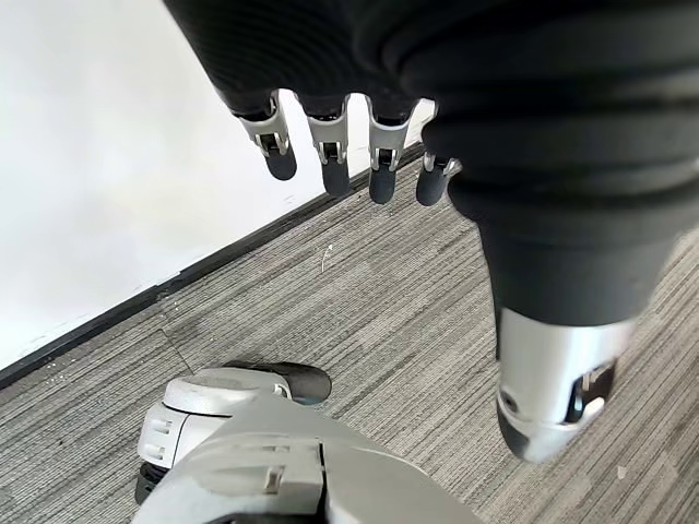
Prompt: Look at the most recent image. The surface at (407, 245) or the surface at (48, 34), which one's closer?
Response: the surface at (48, 34)

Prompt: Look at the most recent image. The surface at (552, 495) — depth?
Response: approx. 68.1 cm

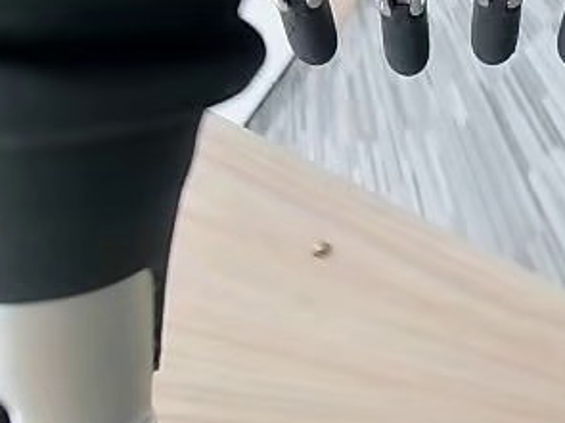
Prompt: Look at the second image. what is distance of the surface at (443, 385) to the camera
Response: approx. 34.8 cm

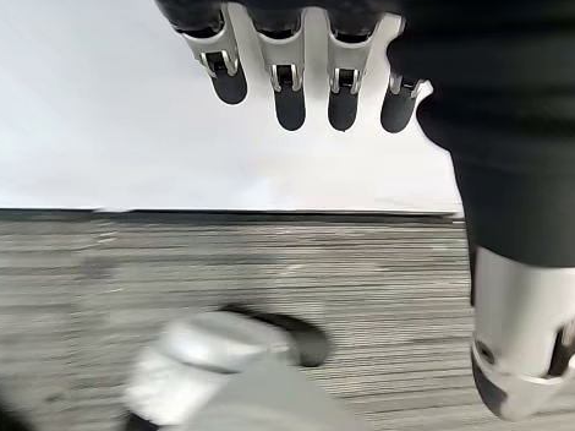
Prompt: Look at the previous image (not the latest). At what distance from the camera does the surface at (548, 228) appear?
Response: approx. 94.9 cm

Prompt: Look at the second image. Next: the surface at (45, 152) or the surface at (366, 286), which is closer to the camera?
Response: the surface at (45, 152)

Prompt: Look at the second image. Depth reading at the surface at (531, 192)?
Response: approx. 100.7 cm

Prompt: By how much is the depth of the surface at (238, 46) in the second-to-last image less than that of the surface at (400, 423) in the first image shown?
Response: 57.4 cm

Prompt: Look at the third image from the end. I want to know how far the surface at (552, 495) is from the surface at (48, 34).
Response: approx. 95.2 cm

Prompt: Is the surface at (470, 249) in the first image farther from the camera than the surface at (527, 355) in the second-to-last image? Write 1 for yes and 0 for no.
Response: 1

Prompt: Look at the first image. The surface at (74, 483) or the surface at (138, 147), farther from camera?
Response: the surface at (74, 483)

